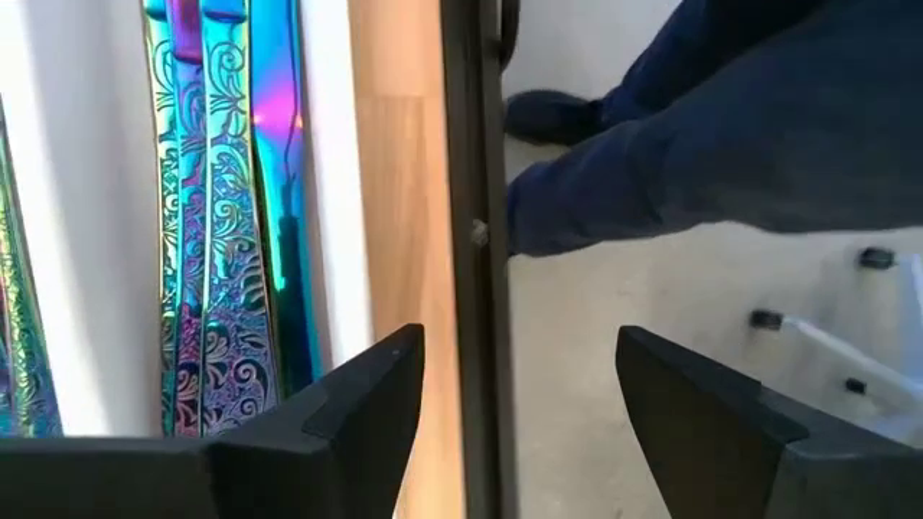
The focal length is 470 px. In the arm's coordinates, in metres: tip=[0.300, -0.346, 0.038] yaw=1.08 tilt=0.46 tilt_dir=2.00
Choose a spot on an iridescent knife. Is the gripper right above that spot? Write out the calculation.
Iridescent knife: pixel (238, 376)
Spot straight below the gripper: (470, 329)
Error right in the image ≈ -0.063 m
Error up in the image ≈ -0.010 m
Image right, in the arm's axes = (cos(yaw), sin(yaw)) = (cos(1.08), sin(1.08)) = (0.471, 0.882)
Image up, in the arm's axes = (-sin(yaw), cos(yaw)) = (-0.882, 0.471)
Move = error right * image right + error up * image up = -0.063 * (0.471, 0.882) + (-0.010) * (-0.882, 0.471) = (-0.021, -0.060) m
Goal = tip + move = (0.300, -0.346) + (-0.021, -0.060) = (0.279, -0.406) m
Distance to move = sqrt((-0.021)^2 + (-0.060)^2) = 0.064 m
Lined up (within 0.02 m)? 0.064 >= 0.02, so no
